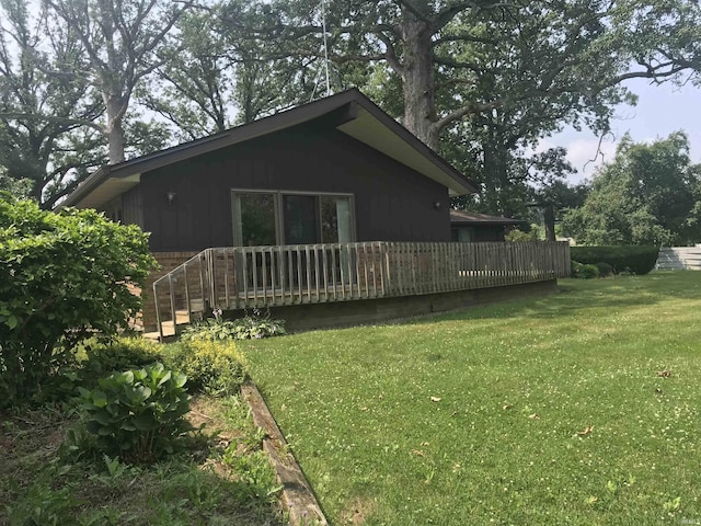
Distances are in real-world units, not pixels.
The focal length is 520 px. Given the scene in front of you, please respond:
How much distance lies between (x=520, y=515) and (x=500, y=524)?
0.49 feet

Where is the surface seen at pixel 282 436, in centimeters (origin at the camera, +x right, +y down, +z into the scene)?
(-50, 127, 383)

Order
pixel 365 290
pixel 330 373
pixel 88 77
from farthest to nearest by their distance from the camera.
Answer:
pixel 88 77
pixel 365 290
pixel 330 373

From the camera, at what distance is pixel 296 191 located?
11.2 meters

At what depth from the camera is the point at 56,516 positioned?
2555mm

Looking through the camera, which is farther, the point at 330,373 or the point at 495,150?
the point at 495,150

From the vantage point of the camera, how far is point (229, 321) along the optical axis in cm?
815

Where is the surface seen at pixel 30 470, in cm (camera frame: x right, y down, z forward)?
(-198, 128, 323)

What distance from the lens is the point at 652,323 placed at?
802cm

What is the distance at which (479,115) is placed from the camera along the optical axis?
101 ft

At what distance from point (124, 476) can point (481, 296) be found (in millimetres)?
10018

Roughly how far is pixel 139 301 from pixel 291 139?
7.04 meters

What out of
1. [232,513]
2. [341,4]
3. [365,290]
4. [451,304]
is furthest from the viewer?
[341,4]

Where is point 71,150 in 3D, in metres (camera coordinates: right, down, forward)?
(-16.46, -6.63, 30.84)

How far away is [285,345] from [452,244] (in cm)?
537

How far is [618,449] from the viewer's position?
346cm

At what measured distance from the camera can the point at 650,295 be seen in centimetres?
1264

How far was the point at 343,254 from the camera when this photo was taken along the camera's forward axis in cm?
951

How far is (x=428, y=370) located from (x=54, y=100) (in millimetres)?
31573

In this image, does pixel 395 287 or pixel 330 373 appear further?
pixel 395 287

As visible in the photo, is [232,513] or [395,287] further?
[395,287]

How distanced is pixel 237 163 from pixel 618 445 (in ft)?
28.7

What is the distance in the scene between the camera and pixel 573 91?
18391mm
